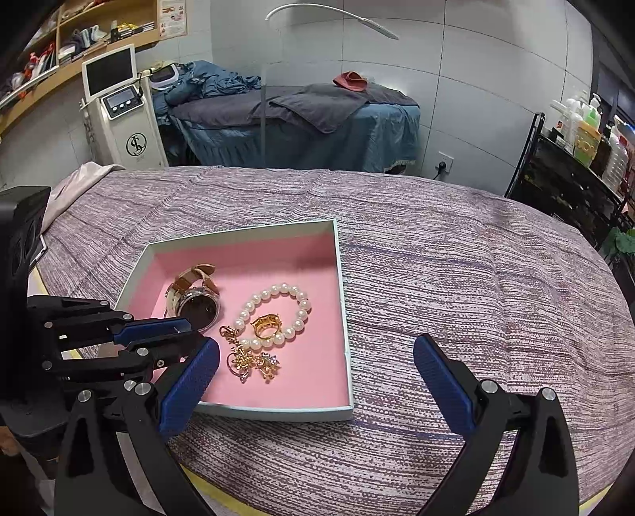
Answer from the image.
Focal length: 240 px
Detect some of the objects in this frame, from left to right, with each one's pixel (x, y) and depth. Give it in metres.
1. wristwatch: [193, 296]; 0.176 m
2. gold ring: [262, 323]; 0.190 m
3. pink jewelry box: [313, 382]; 0.159 m
4. gray towel: [326, 107]; 0.634 m
5. red cloth: [351, 81]; 0.641 m
6. blue massage bed: [377, 137]; 0.703 m

